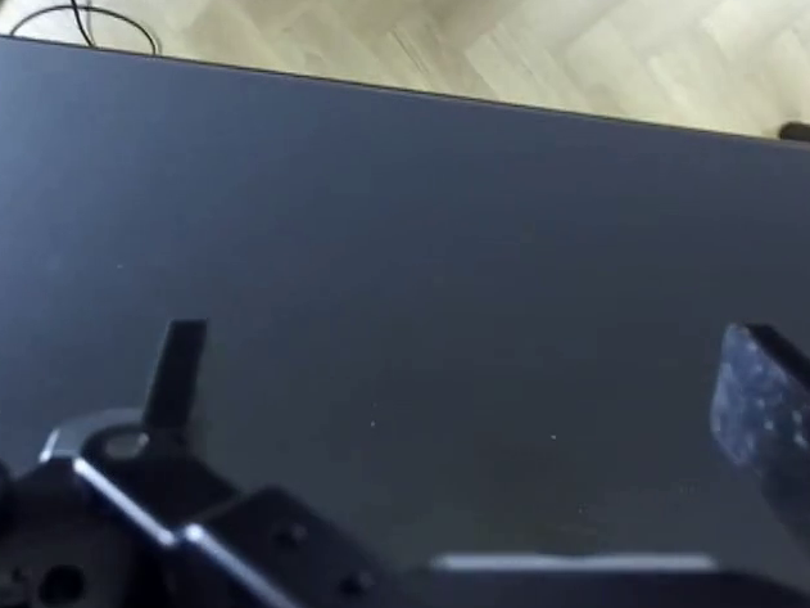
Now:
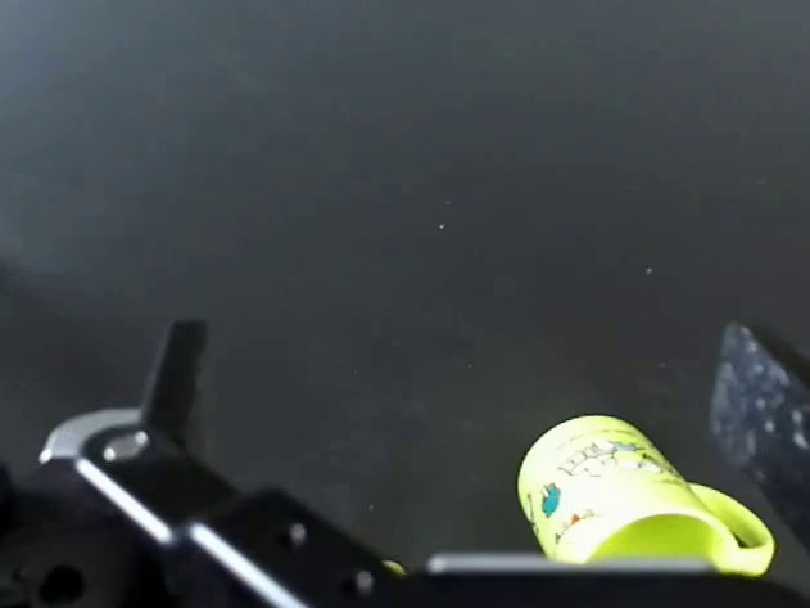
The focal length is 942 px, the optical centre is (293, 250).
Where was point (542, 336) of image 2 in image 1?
[472, 498]
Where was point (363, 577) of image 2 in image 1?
on the gripper
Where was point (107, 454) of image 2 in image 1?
on the gripper
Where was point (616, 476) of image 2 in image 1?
out of view
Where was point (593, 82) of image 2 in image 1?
[477, 295]
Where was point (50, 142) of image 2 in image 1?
[45, 397]
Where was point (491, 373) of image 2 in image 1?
[434, 534]
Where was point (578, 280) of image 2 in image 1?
[494, 450]
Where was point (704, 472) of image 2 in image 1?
hidden
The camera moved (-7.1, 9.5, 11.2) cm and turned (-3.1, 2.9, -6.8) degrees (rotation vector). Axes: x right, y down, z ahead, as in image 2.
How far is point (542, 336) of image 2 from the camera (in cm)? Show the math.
Same point in image 1: (472, 498)
Lens distortion: small
Corrected for the turn = (472, 498) rotated by (3.1, -2.9, 6.8) degrees = (394, 459)
Shift in x = 394 - 542 = -148 px
Pixels from centre = 394 - 293 = 101 px
Depth = (focal length * move right - pixels from centre * move ahead) / shift = (942 * (-7.1) - 101 * 11.2) / (-148) = (-6688.2 - 1131.2) / (-148) = -7819.4 / (-148) = 52.8 cm
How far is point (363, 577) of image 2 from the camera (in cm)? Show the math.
Same point in image 1: it moves with the camera, so can't triangulate
Estimated depth ~ 8.6 cm
